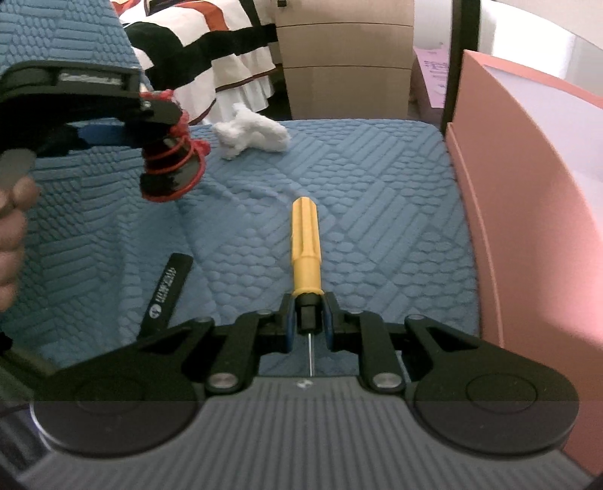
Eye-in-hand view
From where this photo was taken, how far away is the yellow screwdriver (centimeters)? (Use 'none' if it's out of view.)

16.1

